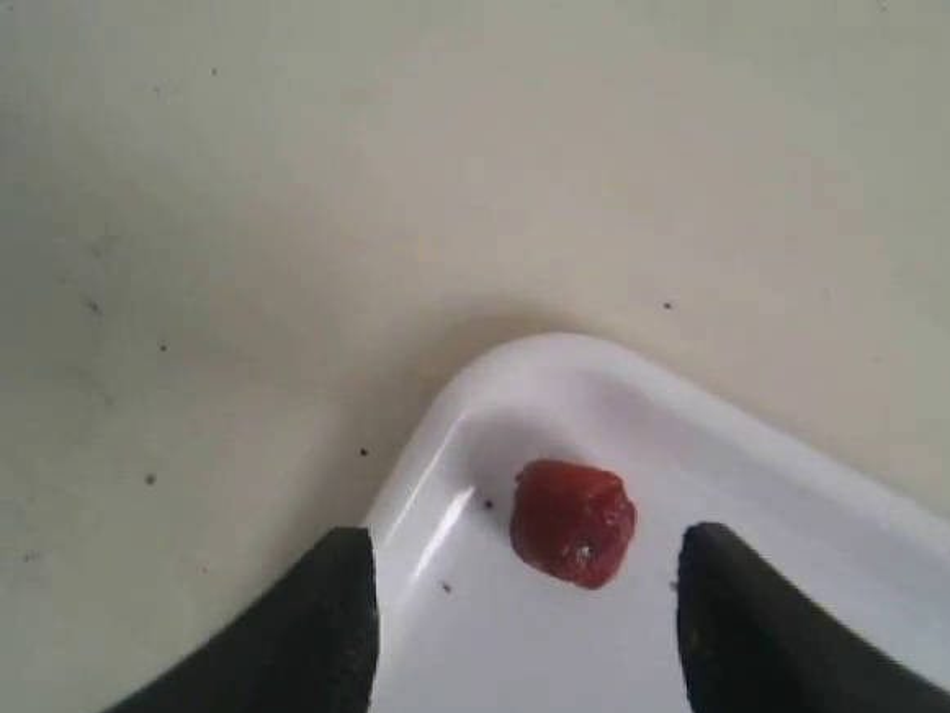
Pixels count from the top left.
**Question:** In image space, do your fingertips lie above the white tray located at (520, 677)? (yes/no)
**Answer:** yes

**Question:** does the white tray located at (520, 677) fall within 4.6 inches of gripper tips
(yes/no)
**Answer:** yes

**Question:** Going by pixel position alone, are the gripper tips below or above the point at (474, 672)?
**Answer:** above

